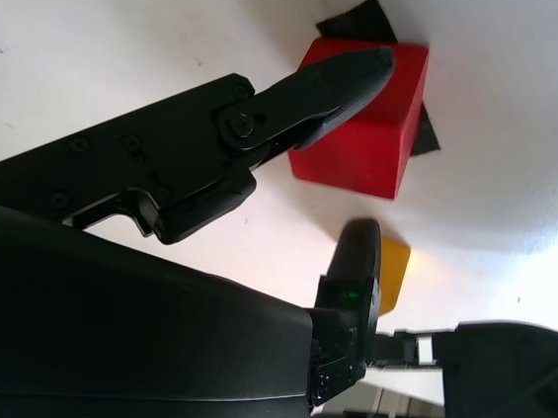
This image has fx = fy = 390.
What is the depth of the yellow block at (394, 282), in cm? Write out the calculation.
Physical size: about 4.7 cm
Edge pixels: (394, 307), (396, 243)
Apparent size = sqrt((396 - 394)^2 + (307 - 243)^2) = 64 px
Distance from the camera = focal length * physical size / apparent size = 390 * 4.7 / 64 = 28.6 cm
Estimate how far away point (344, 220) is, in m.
0.30
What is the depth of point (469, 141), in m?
0.19
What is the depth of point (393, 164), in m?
0.15
